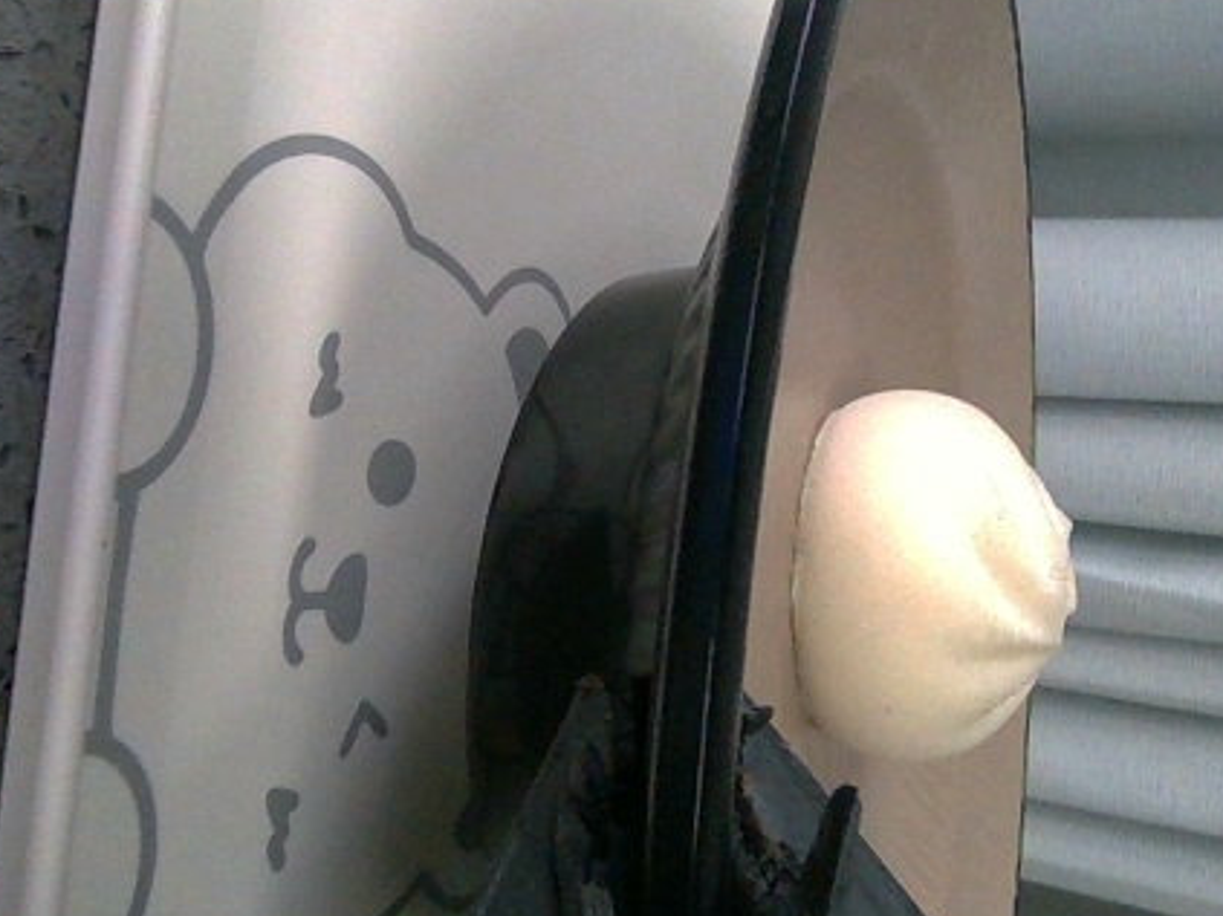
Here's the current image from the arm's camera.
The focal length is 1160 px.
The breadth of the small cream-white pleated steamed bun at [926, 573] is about 3.9 cm.
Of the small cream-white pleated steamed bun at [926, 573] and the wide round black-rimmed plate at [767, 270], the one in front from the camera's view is the wide round black-rimmed plate.
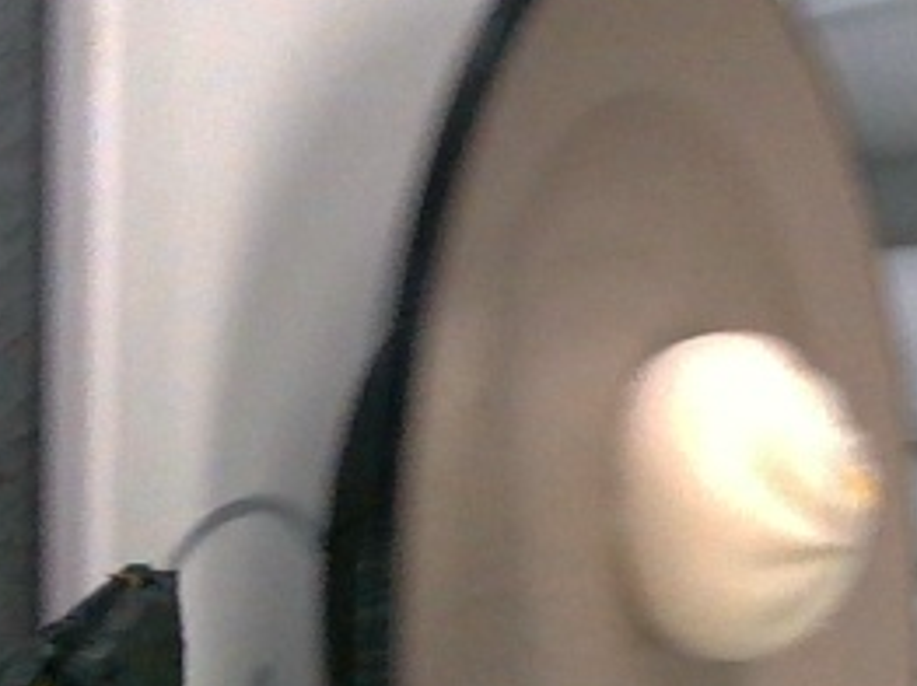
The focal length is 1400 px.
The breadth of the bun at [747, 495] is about 4.7 cm.
